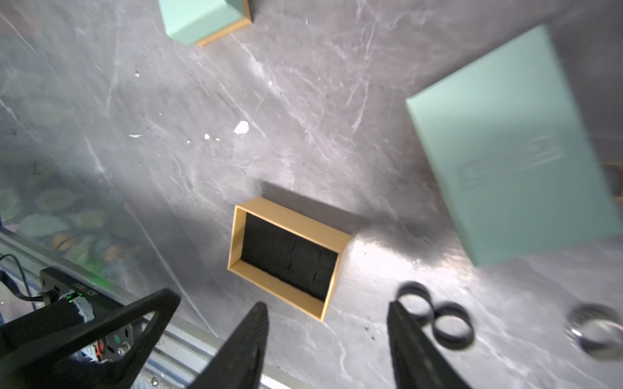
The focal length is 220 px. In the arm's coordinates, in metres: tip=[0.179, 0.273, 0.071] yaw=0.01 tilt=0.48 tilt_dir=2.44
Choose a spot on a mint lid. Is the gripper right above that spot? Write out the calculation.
Mint lid: pixel (516, 175)
Spot straight below the gripper: (354, 255)
Gap right in the image ≈ 0.072 m
Gap up in the image ≈ 0.057 m
Image right, in the arm's axes = (cos(yaw), sin(yaw)) = (cos(0.01), sin(0.01)) = (1.000, 0.010)
Image up, in the arm's axes = (-sin(yaw), cos(yaw)) = (-0.010, 1.000)
Move = gap right × image right + gap up × image up = 0.072 × (1.000, 0.010) + 0.057 × (-0.010, 1.000) = (0.071, 0.058) m
Target = tip + move = (0.179, 0.273) + (0.071, 0.058) = (0.250, 0.331) m
Length of the move = √(0.071² + 0.058²) = 0.092 m
Lined up (within 0.02 m)? 0.092 ≥ 0.02, so no
